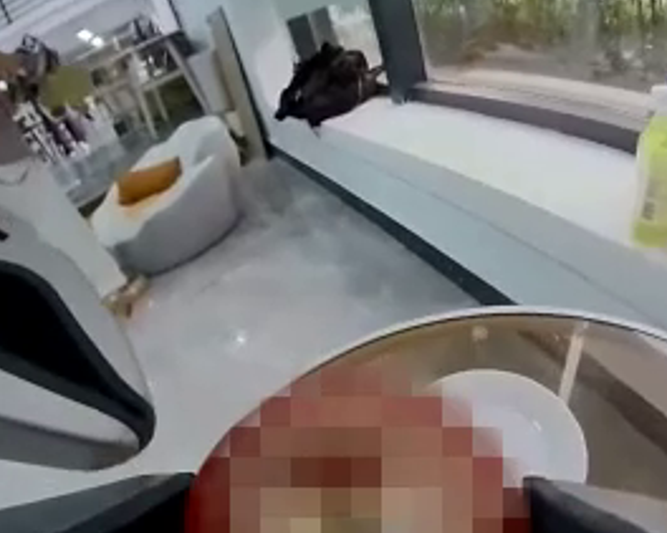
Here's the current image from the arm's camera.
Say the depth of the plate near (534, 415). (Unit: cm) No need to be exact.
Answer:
30
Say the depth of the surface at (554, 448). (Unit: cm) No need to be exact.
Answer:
26
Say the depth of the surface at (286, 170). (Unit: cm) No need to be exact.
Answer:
243
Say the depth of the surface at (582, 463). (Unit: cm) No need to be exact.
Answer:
24
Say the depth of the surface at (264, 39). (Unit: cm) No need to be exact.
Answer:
204
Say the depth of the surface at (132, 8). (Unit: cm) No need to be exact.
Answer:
628
